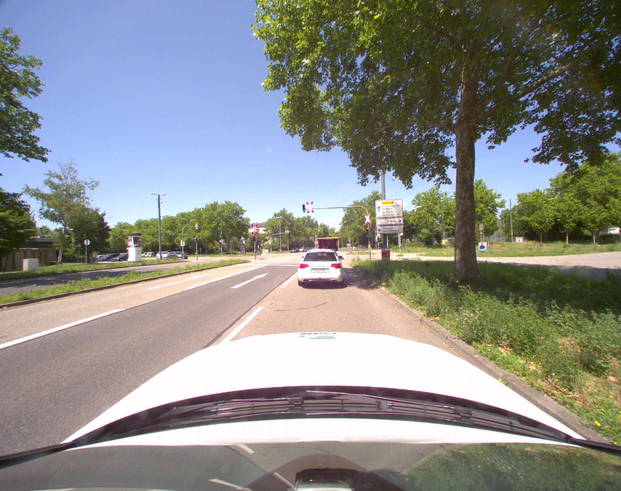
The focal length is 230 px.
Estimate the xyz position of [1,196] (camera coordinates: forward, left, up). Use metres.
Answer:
(12.30, 16.58, 2.49)

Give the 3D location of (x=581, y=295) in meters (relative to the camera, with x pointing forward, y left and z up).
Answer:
(5.38, -6.18, -1.17)

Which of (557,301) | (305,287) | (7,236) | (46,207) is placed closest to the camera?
(557,301)

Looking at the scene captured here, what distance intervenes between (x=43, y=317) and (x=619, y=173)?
2640 inches

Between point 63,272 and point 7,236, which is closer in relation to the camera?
point 63,272

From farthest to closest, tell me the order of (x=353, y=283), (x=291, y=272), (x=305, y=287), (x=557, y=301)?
(x=291, y=272), (x=353, y=283), (x=305, y=287), (x=557, y=301)

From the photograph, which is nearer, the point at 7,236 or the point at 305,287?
the point at 305,287

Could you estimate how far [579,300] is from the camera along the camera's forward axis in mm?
5051

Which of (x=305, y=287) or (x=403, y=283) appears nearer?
(x=403, y=283)

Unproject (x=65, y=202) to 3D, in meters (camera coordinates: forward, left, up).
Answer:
(29.98, 32.15, 5.28)

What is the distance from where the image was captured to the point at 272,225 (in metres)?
72.8

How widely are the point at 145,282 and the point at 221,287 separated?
193 inches

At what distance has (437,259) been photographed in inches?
724

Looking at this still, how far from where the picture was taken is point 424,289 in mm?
5903

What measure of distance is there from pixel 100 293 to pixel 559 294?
13939mm

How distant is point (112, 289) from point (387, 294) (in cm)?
1027

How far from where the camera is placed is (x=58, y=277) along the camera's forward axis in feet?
46.4

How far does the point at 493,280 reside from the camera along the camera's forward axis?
708cm

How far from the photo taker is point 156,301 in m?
6.84

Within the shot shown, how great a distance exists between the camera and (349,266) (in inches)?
672

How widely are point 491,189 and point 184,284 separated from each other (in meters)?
56.5

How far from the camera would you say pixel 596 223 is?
35706 millimetres

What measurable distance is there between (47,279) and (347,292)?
17.0 metres
